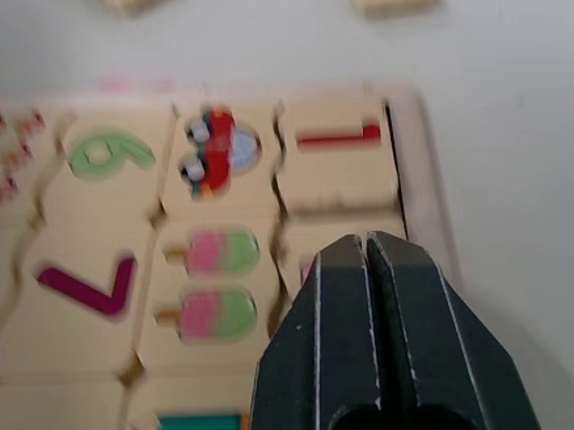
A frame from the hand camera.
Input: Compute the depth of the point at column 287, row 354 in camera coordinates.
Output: Maybe 6.7 centimeters.
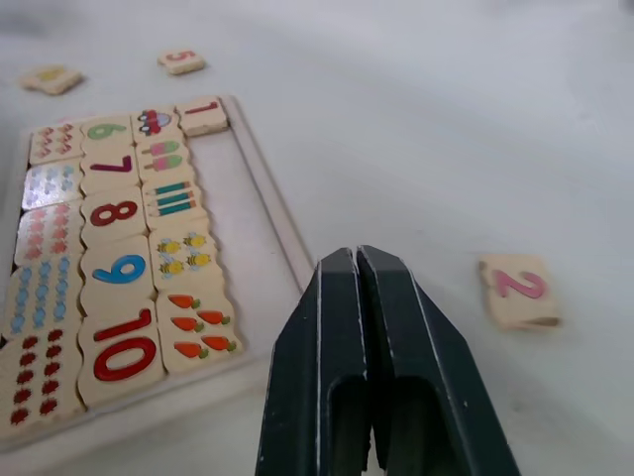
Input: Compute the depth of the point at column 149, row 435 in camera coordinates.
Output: Maybe 13.1 centimeters.
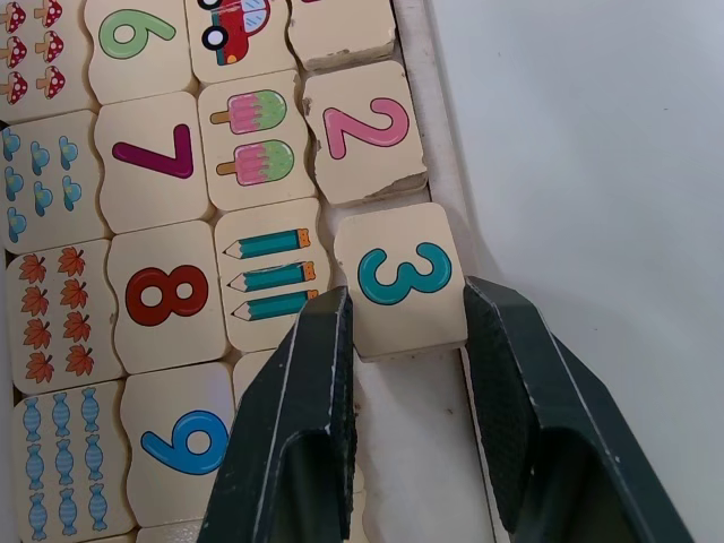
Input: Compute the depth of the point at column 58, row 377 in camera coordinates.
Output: Maybe 11.6 centimeters.
